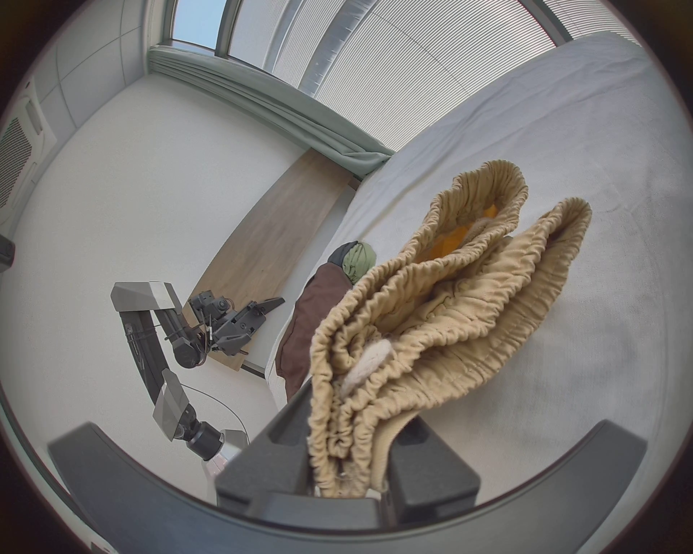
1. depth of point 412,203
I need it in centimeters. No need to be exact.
approx. 48 centimeters
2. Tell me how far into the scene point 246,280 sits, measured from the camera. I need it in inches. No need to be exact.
approx. 35 inches
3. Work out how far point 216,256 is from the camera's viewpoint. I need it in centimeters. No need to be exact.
approx. 84 centimeters
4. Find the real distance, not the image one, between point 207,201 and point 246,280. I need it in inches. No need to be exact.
approx. 21 inches
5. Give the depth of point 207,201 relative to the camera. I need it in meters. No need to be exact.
approx. 0.88 meters
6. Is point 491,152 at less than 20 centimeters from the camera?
no
